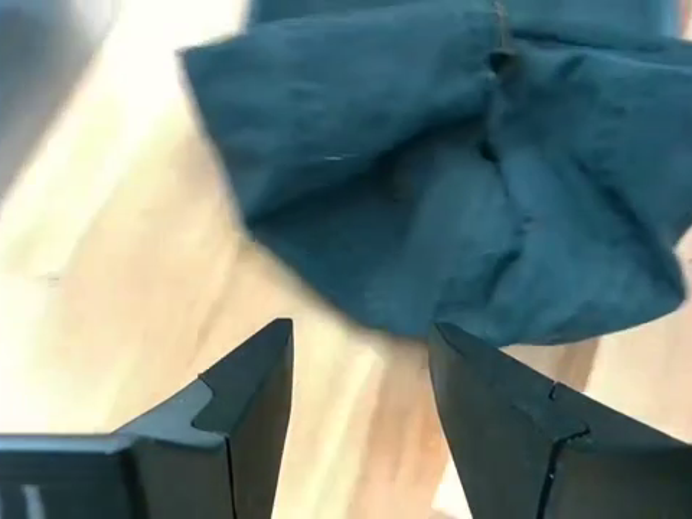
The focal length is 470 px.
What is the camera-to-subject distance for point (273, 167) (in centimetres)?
17.5

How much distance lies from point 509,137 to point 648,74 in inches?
1.99

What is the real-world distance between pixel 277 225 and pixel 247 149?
0.034 metres

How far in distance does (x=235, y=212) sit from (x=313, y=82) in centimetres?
6.7

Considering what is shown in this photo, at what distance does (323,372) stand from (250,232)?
2.63 inches

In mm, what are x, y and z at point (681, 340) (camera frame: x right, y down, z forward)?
(148, 36, 211)

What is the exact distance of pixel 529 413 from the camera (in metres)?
0.067

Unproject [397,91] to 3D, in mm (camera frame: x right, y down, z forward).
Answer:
(19, -62, 172)

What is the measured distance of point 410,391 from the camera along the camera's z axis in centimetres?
19.3

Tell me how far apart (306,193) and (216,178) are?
47 mm

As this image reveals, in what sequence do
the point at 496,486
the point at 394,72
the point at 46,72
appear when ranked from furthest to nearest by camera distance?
the point at 46,72 > the point at 394,72 > the point at 496,486

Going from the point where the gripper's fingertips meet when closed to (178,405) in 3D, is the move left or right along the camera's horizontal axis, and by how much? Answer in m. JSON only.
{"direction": "left", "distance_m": 0.029}

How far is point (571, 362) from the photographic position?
0.667 feet

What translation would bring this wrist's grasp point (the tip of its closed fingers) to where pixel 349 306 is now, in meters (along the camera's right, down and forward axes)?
(-0.004, -0.001, 0.084)

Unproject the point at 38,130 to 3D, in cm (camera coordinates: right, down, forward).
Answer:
(-13.8, -5.8, 20.2)

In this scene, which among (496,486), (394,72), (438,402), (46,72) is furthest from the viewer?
(46,72)

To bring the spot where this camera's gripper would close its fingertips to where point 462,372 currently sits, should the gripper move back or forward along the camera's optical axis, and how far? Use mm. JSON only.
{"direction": "back", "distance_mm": 22}

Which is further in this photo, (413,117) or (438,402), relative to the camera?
(413,117)

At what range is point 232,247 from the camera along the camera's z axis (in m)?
0.200

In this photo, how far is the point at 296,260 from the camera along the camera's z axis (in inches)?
7.64

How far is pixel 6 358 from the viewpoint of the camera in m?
0.179

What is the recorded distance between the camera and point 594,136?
181 millimetres

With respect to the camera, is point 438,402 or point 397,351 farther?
point 397,351

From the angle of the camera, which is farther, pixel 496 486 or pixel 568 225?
pixel 568 225

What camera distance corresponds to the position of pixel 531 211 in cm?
18.3

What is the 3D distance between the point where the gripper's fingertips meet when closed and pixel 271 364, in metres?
0.036

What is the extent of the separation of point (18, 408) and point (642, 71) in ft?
0.878
